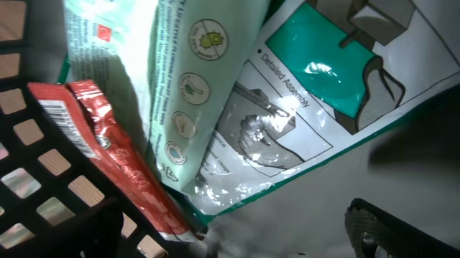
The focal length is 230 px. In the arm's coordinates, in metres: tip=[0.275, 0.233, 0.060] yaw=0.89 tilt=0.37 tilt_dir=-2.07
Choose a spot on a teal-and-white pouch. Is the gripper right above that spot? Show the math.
Teal-and-white pouch: at (316, 93)
Spot straight below the gripper: (251, 166)
Offset right in the image ≈ 0.024 m
Offset up in the image ≈ 0.045 m
Image right, in the arm's axes = (cos(yaw), sin(yaw)) = (cos(0.89), sin(0.89)) = (0.629, 0.777)
Image up, in the arm's axes = (-sin(yaw), cos(yaw)) = (-0.777, 0.629)
Move = offset right × image right + offset up × image up = 0.024 × (0.629, 0.777) + 0.045 × (-0.777, 0.629) = (-0.020, 0.047) m
Goal = tip + move = (0.275, 0.233) + (-0.020, 0.047) = (0.255, 0.280) m
Length of the move = √((-0.020)² + 0.047²) = 0.051 m
Lined up (within 0.02 m)? 0.051 ≥ 0.02, so no
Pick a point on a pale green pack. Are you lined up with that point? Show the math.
Pale green pack: at (187, 86)
Spot straight below the gripper: (251, 166)
Offset right in the image ≈ -0.021 m
Offset up in the image ≈ 0.047 m
Image right, in the arm's axes = (cos(yaw), sin(yaw)) = (cos(0.89), sin(0.89)) = (0.629, 0.777)
Image up, in the arm's axes = (-sin(yaw), cos(yaw)) = (-0.777, 0.629)
Move = offset right × image right + offset up × image up = -0.021 × (0.629, 0.777) + 0.047 × (-0.777, 0.629) = (-0.050, 0.013) m
Goal = tip + move = (0.275, 0.233) + (-0.050, 0.013) = (0.225, 0.246) m
Length of the move = √((-0.050)² + 0.013²) = 0.052 m
Lined up (within 0.02 m)? 0.052 ≥ 0.02, so no
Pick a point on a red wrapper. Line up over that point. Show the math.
Red wrapper: at (108, 154)
Spot straight below the gripper: (251, 166)
Offset right in the image ≈ -0.061 m
Offset up in the image ≈ 0.011 m
Image right, in the arm's axes = (cos(yaw), sin(yaw)) = (cos(0.89), sin(0.89)) = (0.629, 0.777)
Image up, in the arm's axes = (-sin(yaw), cos(yaw)) = (-0.777, 0.629)
Move = offset right × image right + offset up × image up = -0.061 × (0.629, 0.777) + 0.011 × (-0.777, 0.629) = (-0.047, -0.040) m
Goal = tip + move = (0.275, 0.233) + (-0.047, -0.040) = (0.228, 0.193) m
Length of the move = √((-0.047)² + (-0.040)²) = 0.062 m
Lined up already (within 0.02 m)? 0.062 ≥ 0.02, so no
